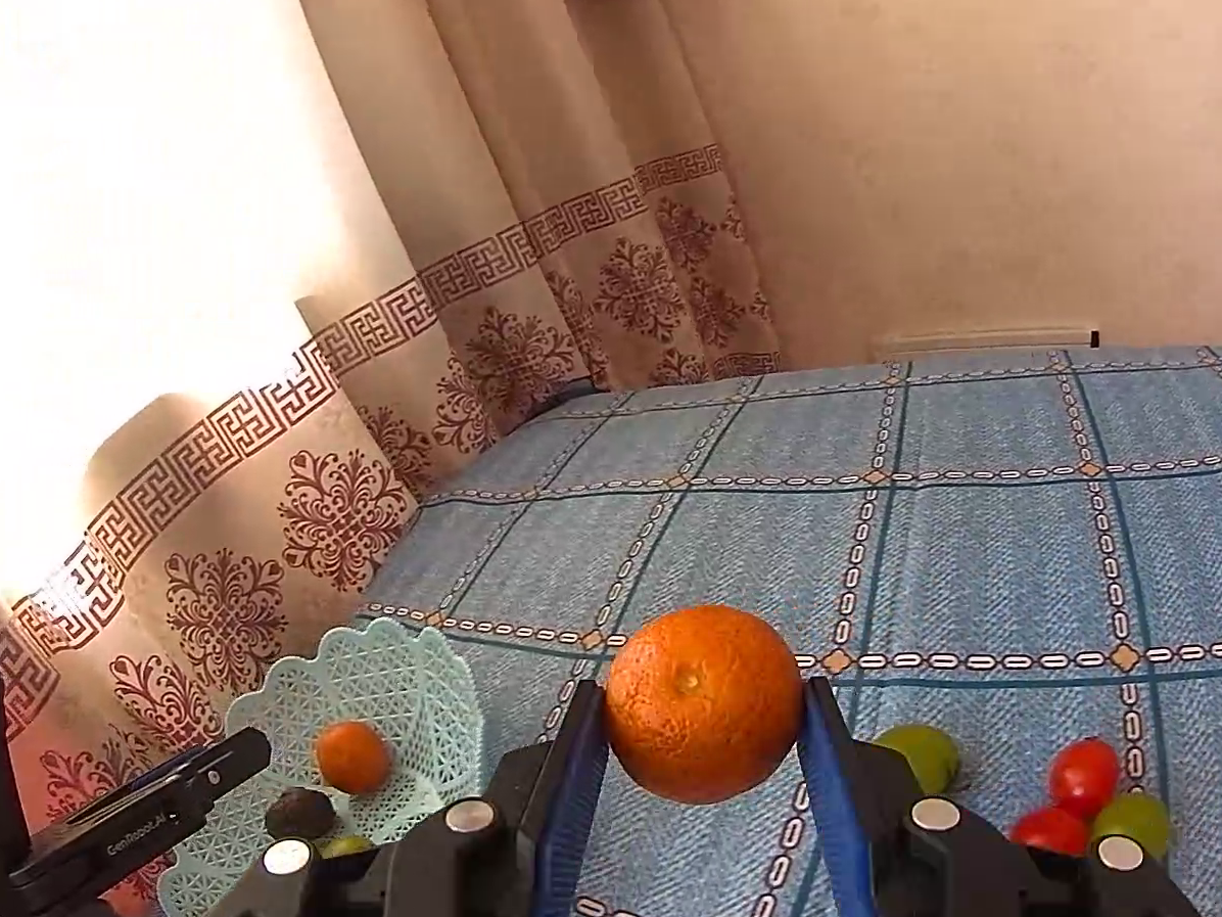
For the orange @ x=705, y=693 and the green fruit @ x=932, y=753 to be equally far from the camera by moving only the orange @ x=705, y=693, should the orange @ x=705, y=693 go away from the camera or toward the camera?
away from the camera
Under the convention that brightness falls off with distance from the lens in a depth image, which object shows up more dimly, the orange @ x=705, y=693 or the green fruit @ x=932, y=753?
the green fruit
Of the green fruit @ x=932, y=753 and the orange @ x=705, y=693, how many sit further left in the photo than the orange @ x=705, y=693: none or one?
none
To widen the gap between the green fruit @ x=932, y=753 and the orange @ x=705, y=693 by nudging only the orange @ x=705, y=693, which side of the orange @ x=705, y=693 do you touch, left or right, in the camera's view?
right
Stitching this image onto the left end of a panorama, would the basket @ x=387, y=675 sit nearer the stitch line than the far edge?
no
